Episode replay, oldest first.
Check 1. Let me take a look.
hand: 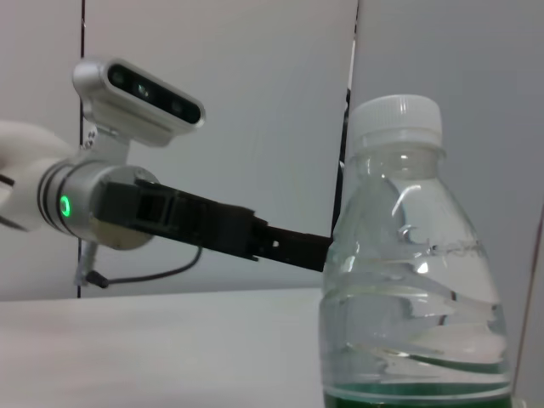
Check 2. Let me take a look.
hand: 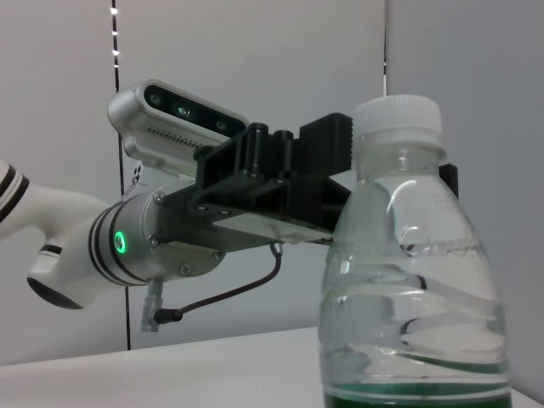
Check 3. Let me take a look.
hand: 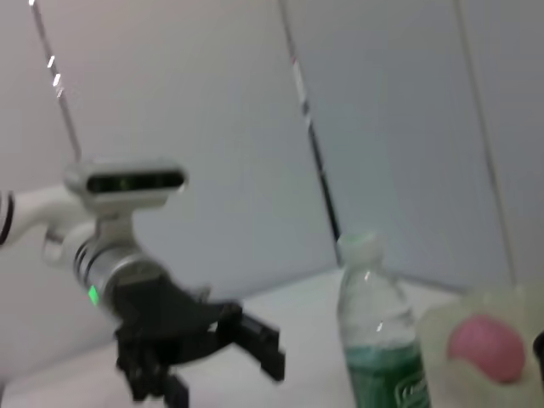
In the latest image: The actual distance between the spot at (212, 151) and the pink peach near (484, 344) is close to 0.569 meters.
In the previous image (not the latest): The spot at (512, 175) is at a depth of 0.578 meters.
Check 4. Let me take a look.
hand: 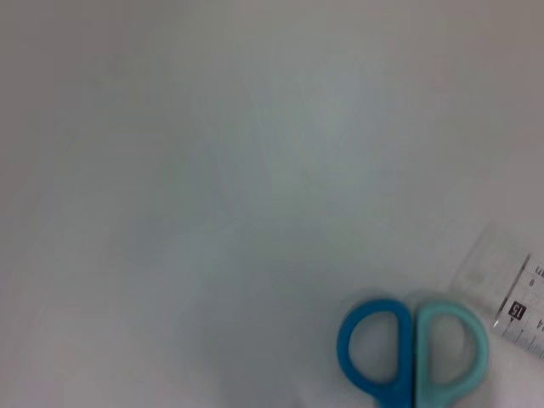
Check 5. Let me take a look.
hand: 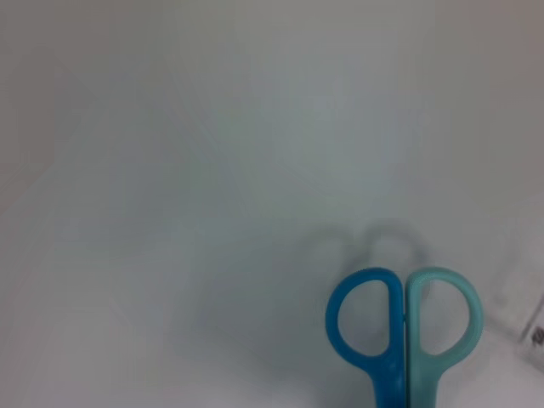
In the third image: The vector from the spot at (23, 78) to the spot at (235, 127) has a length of 0.336 meters.
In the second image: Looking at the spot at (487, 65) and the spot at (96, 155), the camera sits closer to the spot at (487, 65).
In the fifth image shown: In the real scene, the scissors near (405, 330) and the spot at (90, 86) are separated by 0.150 meters, point to point.
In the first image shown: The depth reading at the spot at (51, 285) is 0.745 meters.
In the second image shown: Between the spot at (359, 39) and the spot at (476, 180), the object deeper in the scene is the spot at (359, 39).
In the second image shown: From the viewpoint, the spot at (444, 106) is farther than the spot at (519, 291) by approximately 0.107 meters.
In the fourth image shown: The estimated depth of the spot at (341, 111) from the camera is 0.192 meters.
